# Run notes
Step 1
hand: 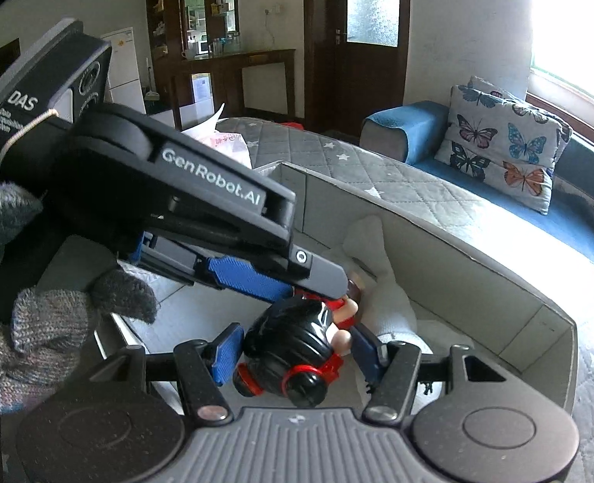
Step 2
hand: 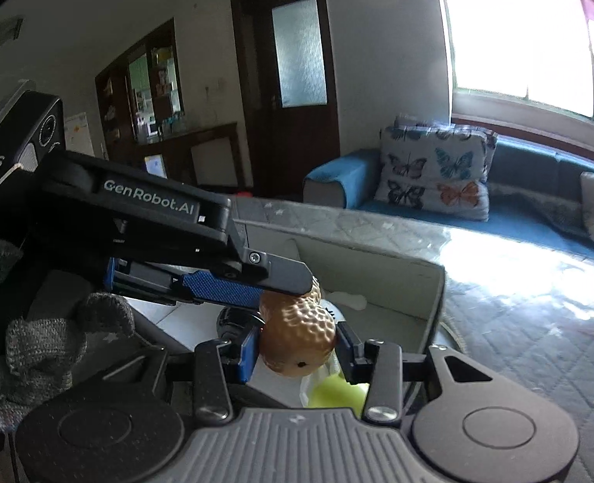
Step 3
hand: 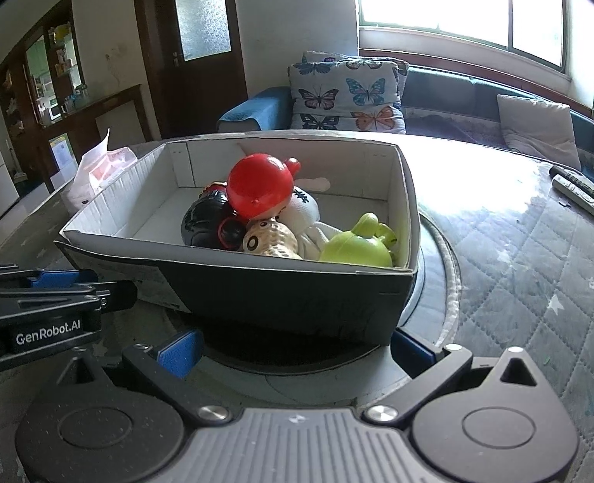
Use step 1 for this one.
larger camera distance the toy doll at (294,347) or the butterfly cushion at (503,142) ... the butterfly cushion
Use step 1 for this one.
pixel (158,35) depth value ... 316 centimetres
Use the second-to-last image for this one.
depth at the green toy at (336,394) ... 16 centimetres
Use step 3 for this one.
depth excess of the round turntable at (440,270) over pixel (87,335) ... 13 centimetres
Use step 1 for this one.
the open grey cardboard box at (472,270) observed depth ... 18 centimetres
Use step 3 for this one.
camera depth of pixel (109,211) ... 25 centimetres
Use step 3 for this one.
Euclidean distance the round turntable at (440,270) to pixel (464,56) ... 247 centimetres
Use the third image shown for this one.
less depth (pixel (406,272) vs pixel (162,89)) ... pixel (406,272)
